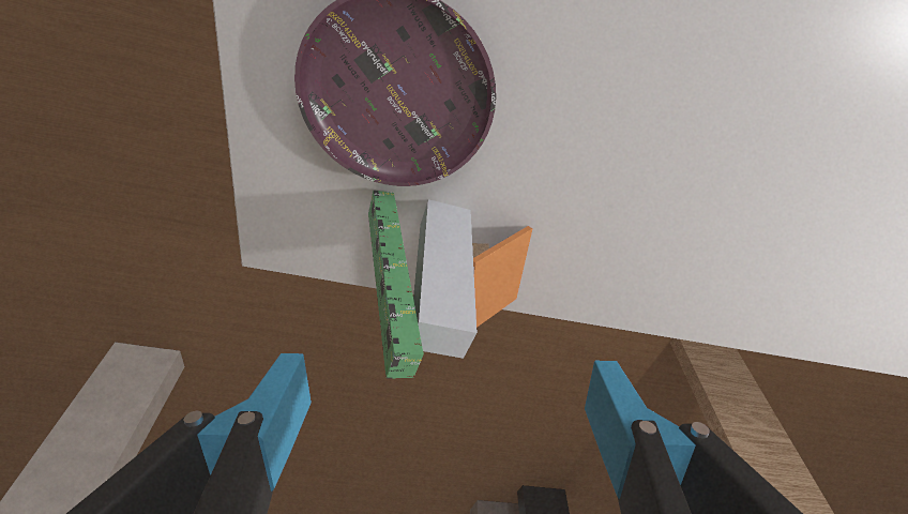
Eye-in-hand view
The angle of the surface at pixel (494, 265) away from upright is 48°.
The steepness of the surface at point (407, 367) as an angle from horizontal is 12°.
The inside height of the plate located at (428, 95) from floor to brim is 2.2 cm.
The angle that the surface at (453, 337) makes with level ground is 0°.
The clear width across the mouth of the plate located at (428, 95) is 20.3 cm.
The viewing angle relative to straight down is 42°.
